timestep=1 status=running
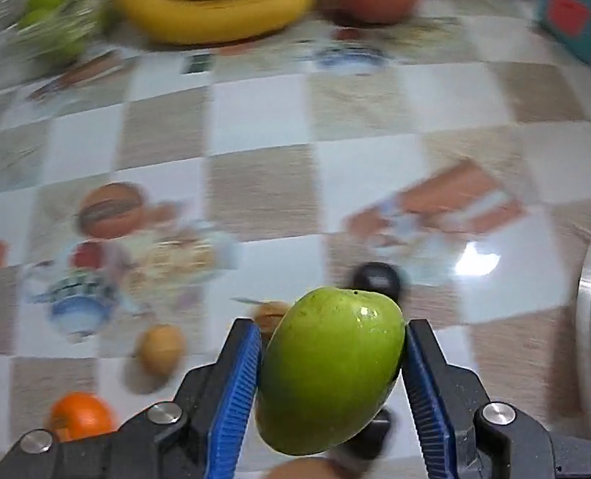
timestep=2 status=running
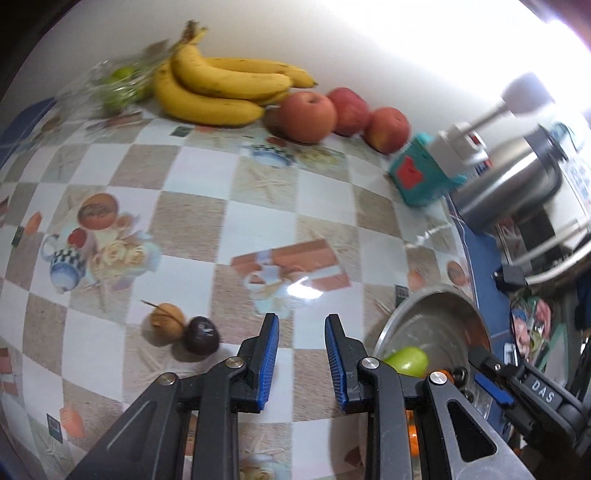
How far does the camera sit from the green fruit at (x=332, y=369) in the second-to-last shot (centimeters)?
About 10.2 cm

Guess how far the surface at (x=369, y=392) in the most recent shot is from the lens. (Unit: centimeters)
About 6.5 cm

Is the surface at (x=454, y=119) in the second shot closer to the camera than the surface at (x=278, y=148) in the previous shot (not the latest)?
No

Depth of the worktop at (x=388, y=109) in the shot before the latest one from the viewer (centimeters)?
About 27.1 cm

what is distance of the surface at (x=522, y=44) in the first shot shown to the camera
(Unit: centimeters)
About 29.0 cm

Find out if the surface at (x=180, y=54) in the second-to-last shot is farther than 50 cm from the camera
No

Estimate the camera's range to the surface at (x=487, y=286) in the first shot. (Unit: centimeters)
About 21.7 cm

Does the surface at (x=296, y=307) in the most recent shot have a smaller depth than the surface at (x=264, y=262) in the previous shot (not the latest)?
Yes

